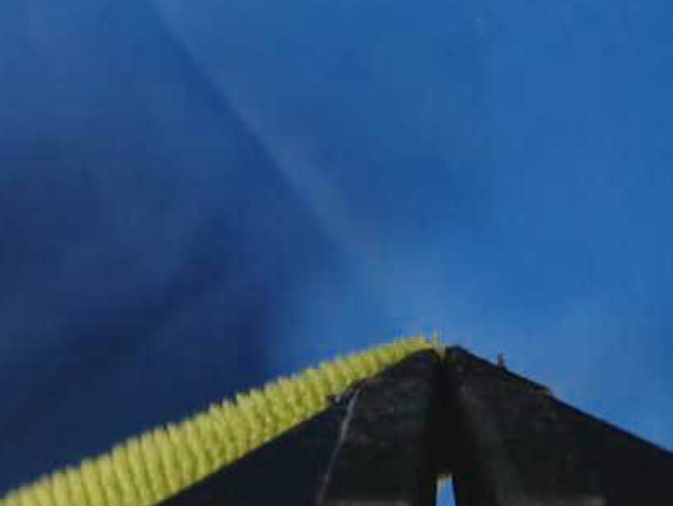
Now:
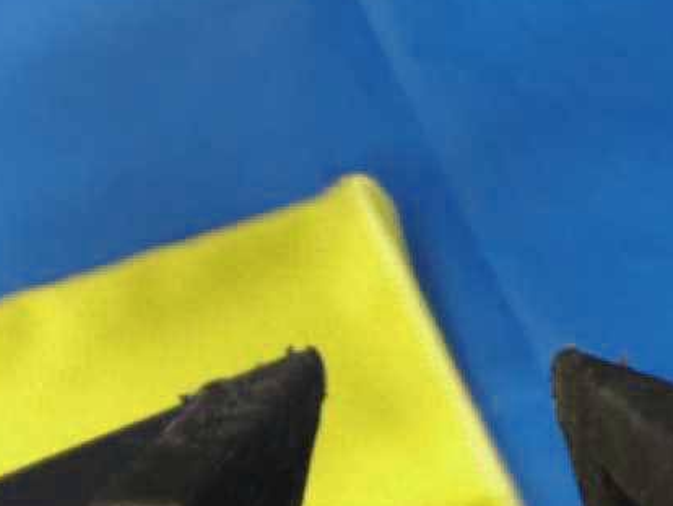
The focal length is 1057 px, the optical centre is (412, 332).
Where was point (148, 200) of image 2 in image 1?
out of view
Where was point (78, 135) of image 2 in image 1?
out of view
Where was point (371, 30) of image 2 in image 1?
out of view
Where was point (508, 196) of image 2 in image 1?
[194, 20]
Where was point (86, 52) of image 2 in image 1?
out of view
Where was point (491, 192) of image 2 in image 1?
[175, 20]
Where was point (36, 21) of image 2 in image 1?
out of view
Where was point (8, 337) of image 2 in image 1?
out of view
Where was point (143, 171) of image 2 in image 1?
out of view
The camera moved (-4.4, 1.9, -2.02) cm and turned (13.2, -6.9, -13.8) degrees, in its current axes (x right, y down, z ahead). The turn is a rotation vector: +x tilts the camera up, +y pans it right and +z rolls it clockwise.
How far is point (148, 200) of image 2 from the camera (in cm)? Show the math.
In image 1: out of view, so can't triangulate
Depth: about 35.4 cm
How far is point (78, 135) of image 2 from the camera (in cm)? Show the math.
In image 1: out of view, so can't triangulate
Depth: about 36.0 cm
